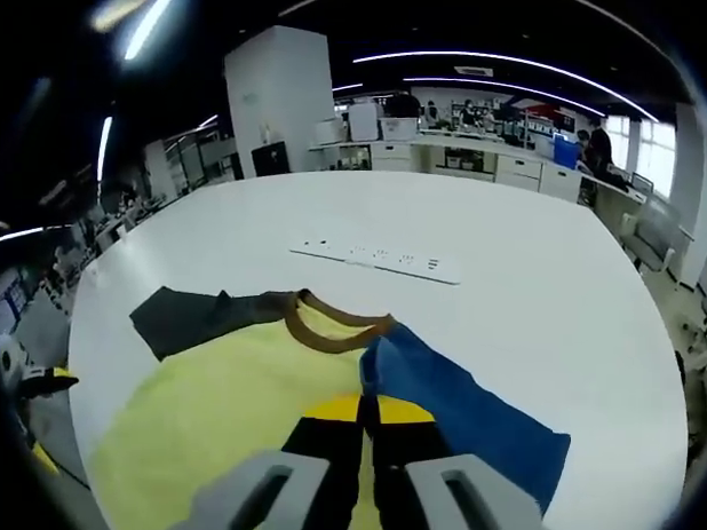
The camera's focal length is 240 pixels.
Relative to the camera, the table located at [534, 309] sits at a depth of 0.24 m.
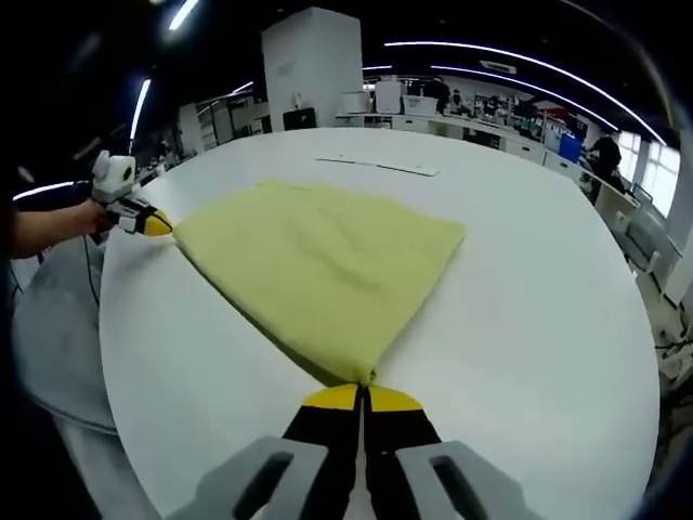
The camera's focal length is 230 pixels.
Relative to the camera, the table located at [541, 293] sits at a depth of 0.17 m.
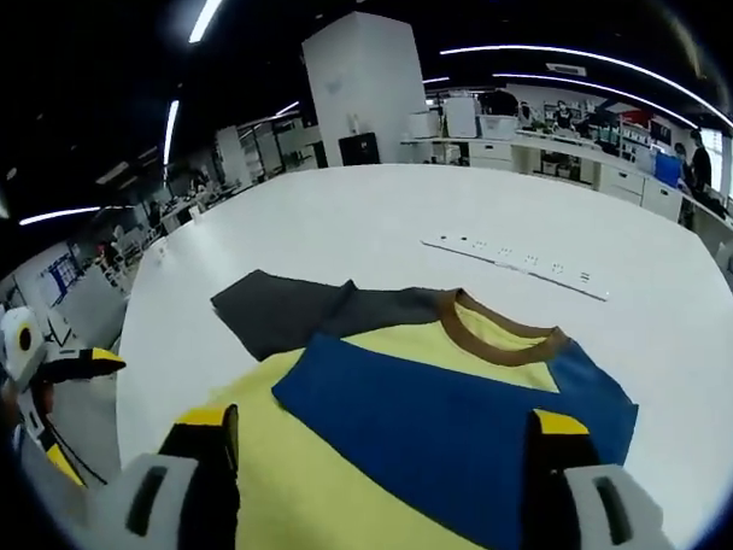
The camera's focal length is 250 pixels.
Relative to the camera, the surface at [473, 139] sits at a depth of 1.80 m.
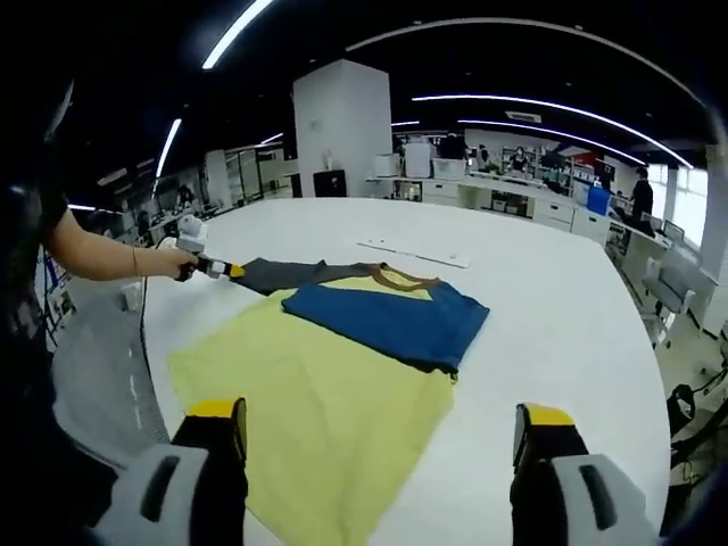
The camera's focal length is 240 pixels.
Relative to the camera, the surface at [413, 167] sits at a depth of 2.25 m.
